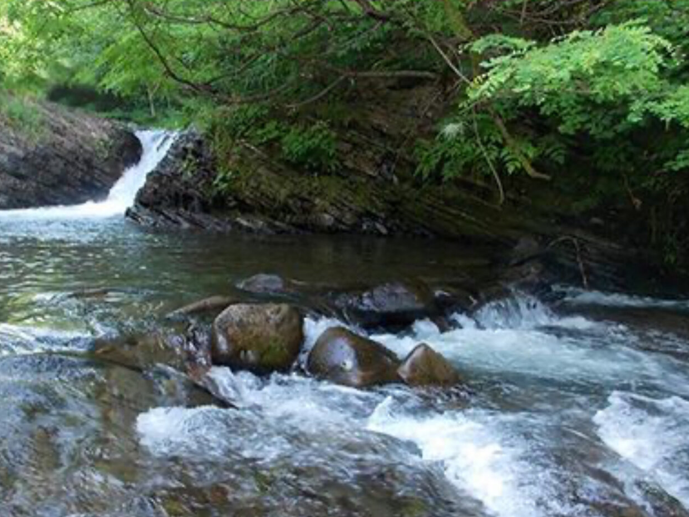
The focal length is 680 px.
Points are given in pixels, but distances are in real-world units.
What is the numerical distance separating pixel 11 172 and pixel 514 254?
12970mm

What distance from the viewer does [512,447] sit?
4332mm

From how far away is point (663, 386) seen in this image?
5636 millimetres

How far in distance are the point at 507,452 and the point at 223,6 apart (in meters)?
6.08

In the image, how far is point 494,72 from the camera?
5.31 metres

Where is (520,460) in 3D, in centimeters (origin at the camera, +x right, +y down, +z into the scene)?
(107, 123, 414)

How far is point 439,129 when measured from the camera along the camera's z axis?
9793mm

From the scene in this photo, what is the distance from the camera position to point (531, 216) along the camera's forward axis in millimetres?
10072

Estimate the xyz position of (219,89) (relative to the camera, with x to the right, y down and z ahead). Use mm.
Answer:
(-1908, -2566, 10411)

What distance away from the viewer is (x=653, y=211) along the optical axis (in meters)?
9.18

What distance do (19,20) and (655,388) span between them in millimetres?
6637

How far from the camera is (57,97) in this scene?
939 inches

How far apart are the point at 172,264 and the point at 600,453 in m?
6.46

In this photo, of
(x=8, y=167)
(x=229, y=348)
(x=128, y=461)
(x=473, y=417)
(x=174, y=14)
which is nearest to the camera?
(x=128, y=461)

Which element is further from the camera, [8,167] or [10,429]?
[8,167]

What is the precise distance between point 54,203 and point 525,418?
15.2 meters

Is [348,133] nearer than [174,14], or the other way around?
[174,14]

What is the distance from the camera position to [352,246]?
10.6 metres

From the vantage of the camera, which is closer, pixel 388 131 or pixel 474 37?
pixel 474 37

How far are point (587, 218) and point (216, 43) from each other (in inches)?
219

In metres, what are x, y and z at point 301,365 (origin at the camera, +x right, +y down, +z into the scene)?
(-0.37, 0.94, 5.91)

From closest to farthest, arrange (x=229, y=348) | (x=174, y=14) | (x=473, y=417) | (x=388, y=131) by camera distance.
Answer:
1. (x=473, y=417)
2. (x=229, y=348)
3. (x=174, y=14)
4. (x=388, y=131)

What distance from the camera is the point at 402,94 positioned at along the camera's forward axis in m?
10.9
